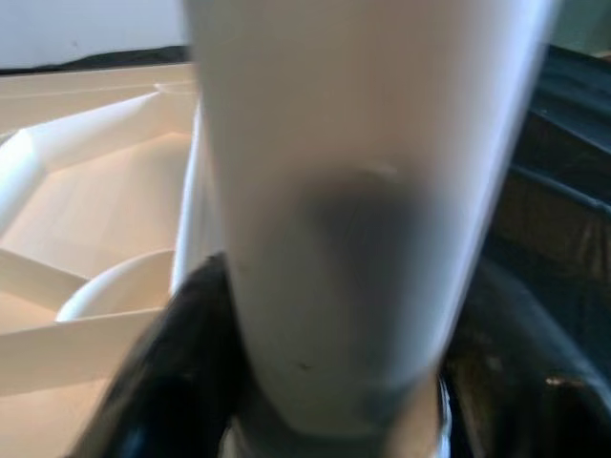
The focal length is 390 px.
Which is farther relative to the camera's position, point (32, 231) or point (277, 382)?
point (32, 231)

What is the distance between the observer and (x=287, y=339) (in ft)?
0.191

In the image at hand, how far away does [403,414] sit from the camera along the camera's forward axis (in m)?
0.065

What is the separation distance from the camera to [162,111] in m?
0.274

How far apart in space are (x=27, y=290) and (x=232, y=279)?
0.151m

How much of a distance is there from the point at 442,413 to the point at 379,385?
0.064 feet

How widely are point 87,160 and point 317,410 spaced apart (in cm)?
25.7

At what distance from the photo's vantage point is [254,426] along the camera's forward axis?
0.225 ft

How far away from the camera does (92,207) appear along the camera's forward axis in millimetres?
220

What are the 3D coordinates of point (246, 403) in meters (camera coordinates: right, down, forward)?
(-0.010, 0.032, 0.068)

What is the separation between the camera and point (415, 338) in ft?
0.189

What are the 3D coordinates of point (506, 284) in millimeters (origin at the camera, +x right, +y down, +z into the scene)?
(34, 10, 65)

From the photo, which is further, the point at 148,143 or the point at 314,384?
the point at 148,143

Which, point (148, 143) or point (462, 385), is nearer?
point (462, 385)

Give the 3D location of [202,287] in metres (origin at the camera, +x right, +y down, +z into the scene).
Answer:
(-0.018, 0.011, 0.067)

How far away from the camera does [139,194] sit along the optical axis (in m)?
0.229

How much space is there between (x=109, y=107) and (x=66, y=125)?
0.098 ft

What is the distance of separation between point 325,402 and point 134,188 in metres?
0.209

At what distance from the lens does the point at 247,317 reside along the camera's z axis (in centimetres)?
6.1

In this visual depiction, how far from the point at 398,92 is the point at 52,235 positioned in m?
0.209

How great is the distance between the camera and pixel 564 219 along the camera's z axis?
21.3 cm
